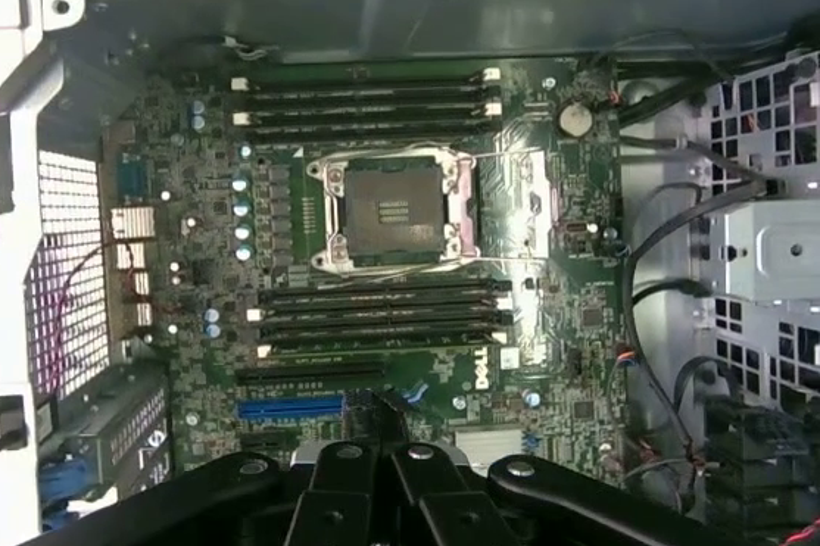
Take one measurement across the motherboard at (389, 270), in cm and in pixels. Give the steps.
Physical span ≈ 30.2 cm
Opposite edges: (117, 270), (619, 270)
Span in the image = 619 − 117 = 502 px
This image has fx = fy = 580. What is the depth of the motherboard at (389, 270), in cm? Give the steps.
Depth = focal length × physical span / span in the image = 580 × 30.2 / 502 = 34.9 cm
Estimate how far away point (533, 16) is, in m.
0.28
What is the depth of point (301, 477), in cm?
10.3
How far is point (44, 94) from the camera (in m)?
0.21
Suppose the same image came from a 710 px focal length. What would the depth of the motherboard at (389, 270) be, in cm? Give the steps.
Depth = focal length × physical span / span in the image = 710 × 30.2 / 502 = 42.7 cm
